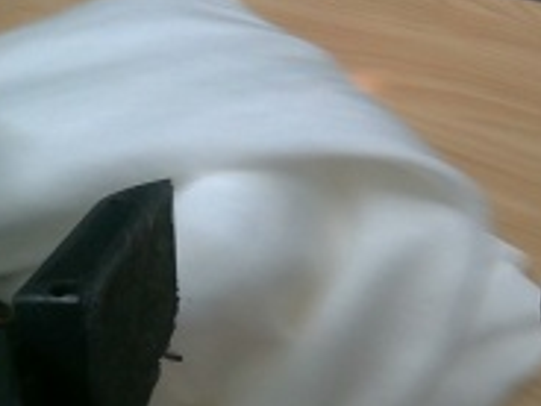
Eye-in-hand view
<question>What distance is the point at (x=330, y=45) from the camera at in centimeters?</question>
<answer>40.4</answer>
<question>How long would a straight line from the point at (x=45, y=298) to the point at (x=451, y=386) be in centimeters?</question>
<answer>17.1</answer>
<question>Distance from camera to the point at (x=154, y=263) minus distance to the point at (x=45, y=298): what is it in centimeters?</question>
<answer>2.2</answer>
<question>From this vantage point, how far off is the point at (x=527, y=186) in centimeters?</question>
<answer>28.7</answer>
